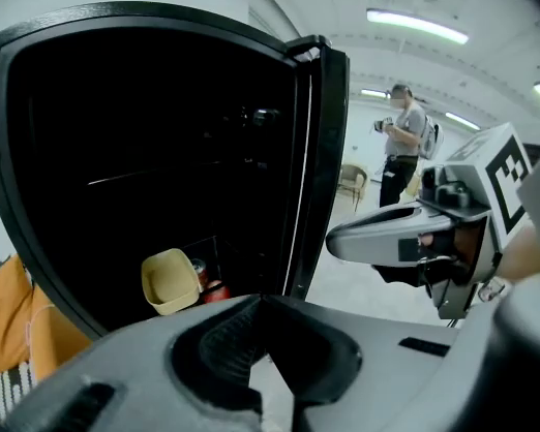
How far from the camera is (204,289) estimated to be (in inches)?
15.77

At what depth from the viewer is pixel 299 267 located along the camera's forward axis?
11.76 inches

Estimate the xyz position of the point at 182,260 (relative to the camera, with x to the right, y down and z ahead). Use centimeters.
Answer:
(-22.0, 11.4, 35.1)

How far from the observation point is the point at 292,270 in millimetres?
307

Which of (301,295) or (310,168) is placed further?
(301,295)

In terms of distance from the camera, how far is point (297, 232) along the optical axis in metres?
0.269

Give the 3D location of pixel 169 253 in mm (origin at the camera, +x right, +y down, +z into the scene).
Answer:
(-265, 99, 357)

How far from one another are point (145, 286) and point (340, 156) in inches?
17.19

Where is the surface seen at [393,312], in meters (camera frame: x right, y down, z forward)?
(0.891, 0.678, 0.845)

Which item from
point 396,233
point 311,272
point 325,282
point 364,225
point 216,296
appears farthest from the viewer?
point 325,282

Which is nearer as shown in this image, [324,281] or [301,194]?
[301,194]

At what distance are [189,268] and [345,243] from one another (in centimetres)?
33.9

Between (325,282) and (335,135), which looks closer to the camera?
(335,135)

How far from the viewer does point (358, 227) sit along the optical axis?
12.9 centimetres

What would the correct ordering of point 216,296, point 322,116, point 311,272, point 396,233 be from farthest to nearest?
1. point 216,296
2. point 311,272
3. point 322,116
4. point 396,233

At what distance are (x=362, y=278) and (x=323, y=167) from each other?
4.211 feet

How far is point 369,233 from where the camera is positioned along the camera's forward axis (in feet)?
0.371

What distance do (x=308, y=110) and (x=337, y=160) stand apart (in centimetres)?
8.1

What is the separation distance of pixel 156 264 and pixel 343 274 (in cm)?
128.0

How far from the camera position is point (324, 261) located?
1.298 m

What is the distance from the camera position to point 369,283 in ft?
3.562

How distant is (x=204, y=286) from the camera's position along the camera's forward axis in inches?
16.32

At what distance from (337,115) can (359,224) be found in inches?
5.91
